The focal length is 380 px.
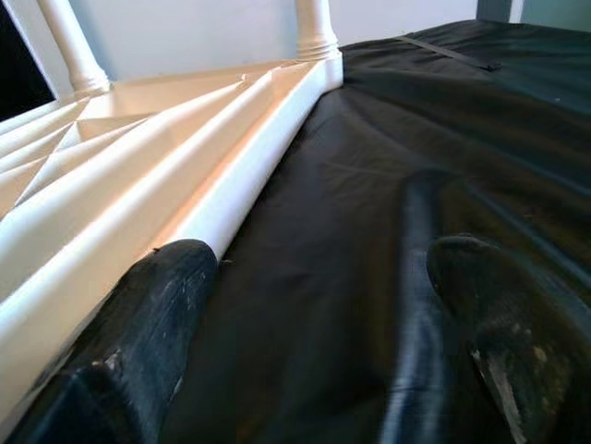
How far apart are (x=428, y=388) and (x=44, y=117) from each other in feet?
1.48

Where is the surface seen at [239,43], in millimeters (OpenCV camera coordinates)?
(-85, -264, 565)

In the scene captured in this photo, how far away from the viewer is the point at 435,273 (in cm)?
9.7

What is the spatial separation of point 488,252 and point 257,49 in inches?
22.06

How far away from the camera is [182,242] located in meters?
0.10

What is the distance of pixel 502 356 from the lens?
0.224 feet

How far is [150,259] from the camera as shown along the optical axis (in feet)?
0.27

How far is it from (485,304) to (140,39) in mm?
642

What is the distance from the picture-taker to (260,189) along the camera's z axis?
0.21m

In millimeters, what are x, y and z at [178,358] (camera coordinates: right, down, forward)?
(-24, 29, 76)

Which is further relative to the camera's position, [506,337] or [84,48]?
[84,48]

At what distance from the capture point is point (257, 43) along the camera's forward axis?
561 millimetres

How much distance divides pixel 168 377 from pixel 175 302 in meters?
0.01

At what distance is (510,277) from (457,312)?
0.02 m

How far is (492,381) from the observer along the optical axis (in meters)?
0.07

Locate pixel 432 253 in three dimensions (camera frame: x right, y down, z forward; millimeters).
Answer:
(36, 10, 98)

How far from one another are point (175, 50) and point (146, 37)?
48 mm

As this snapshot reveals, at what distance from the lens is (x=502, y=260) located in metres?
0.07

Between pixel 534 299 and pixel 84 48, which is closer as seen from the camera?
pixel 534 299

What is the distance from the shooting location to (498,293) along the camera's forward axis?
0.07 m

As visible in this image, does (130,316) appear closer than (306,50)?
Yes
